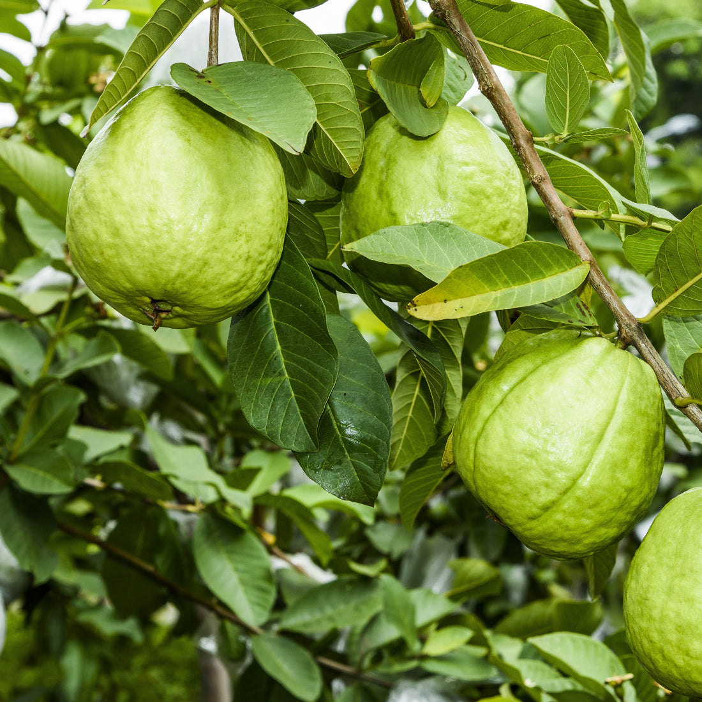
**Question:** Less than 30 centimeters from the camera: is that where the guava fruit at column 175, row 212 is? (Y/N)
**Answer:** N

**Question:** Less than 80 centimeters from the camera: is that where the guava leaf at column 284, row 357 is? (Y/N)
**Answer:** Y

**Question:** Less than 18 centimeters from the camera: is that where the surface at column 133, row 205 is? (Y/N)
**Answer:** N

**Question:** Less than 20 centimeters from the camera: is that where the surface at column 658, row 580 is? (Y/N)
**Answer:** N

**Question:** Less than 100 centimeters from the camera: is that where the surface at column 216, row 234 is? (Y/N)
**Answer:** Y

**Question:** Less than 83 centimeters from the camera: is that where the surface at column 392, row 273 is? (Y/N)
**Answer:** Y

